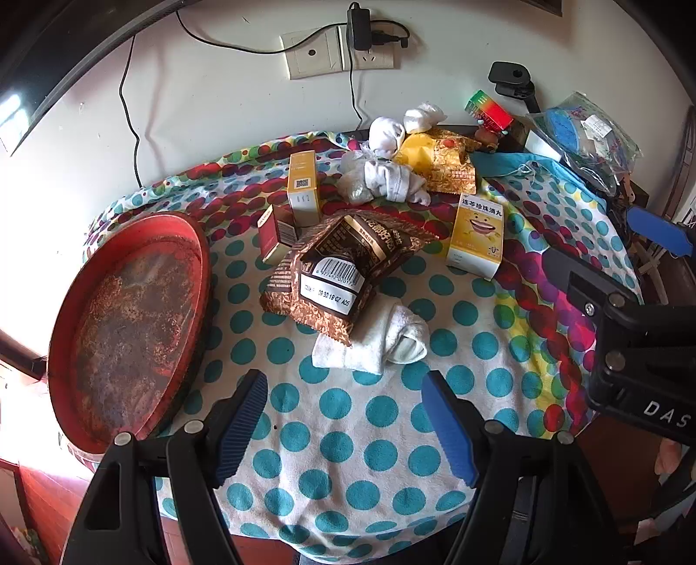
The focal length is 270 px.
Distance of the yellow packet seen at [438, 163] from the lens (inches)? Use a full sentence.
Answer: The distance from the camera to the yellow packet seen at [438, 163] is 11.2 inches.
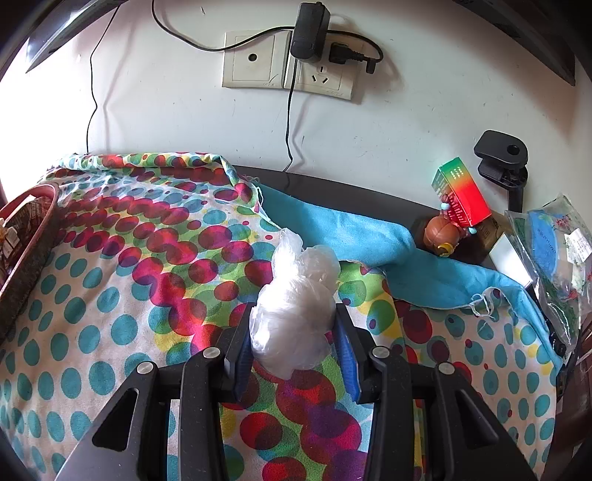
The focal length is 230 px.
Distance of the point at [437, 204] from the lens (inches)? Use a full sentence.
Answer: The distance from the camera to the point at [437, 204] is 12.0 inches.
